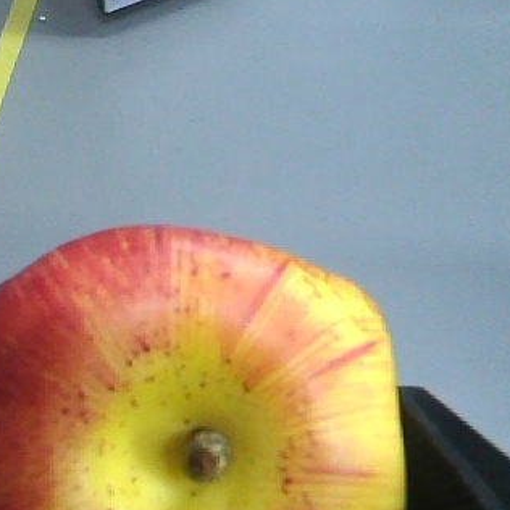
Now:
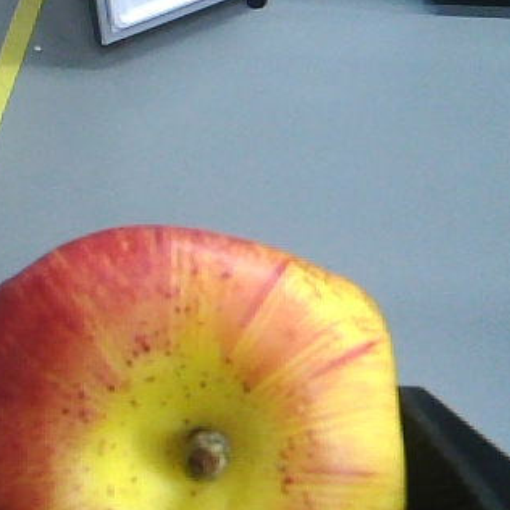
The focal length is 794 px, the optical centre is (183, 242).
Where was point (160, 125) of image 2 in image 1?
[162, 88]
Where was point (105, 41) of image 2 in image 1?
[109, 9]
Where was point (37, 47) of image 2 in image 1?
[42, 16]
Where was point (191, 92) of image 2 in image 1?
[191, 58]
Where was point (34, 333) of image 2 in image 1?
on the gripper
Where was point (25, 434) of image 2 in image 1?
on the gripper
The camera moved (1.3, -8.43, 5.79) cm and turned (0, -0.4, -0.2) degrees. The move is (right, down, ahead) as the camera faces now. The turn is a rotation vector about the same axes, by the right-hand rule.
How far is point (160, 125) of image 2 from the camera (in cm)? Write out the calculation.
Match in image 1: (162, 88)
Lens distortion: small
Without the rotation = (162, 88) rotated by (0, 0.4, 0.2) degrees = (168, 88)
Parallax in y = 88 − 125 = -37 px
Pixels from centre = 88 − 242 = -154 px
Depth = (focal length × move down − pixels from centre × move ahead) / parallax = (794 × (-8.43) − (-154) × 5.79) / (-37) = (-6693.42 − (-891.66)) / (-37) = -5801.76 / (-37) = 156.8 cm
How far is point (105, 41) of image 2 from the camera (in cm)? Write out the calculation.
Match in image 1: (109, 9)
Lens distortion: small
Without the rotation = (109, 9) rotated by (0, 0.4, 0.2) degrees = (115, 9)
Parallax in y = 9 − 41 = -32 px
Pixels from centre = 9 − 242 = -233 px
Depth = (focal length × move down − pixels from centre × move ahead) / parallax = (794 × (-8.43) − (-233) × 5.79) / (-32) = (-6693.42 − (-1349.07)) / (-32) = -5344.35 / (-32) = 167.0 cm
